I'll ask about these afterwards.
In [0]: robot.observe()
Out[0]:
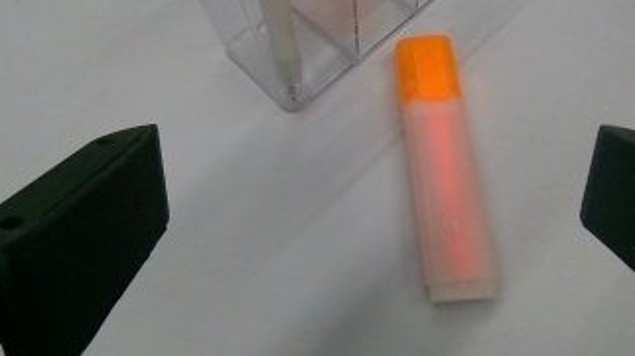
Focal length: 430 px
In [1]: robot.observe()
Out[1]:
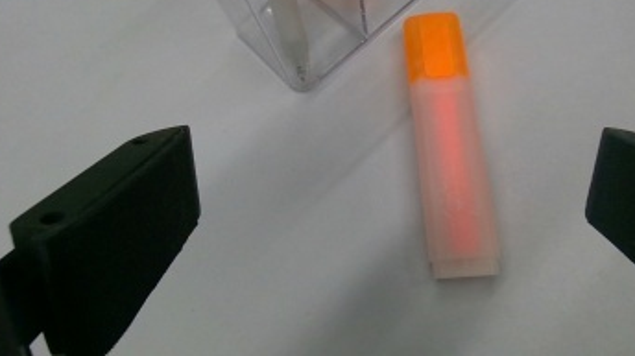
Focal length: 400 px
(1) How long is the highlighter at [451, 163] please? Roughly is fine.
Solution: 11 centimeters
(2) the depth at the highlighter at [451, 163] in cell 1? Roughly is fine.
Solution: 16 centimeters
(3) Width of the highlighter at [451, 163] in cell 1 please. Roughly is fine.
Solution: 3 centimeters
